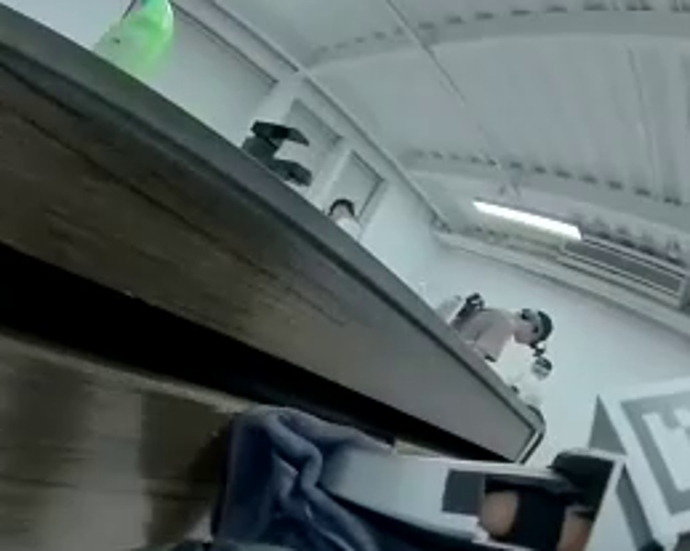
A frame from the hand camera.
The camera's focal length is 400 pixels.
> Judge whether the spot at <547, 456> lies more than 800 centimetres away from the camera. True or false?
false
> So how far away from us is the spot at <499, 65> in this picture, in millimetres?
2989 millimetres
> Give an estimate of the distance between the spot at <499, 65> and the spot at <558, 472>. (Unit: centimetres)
342.5 centimetres
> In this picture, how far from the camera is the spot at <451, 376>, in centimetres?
31.2 centimetres
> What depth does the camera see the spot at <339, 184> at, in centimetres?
474.5 centimetres
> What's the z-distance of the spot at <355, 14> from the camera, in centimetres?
316.6 centimetres
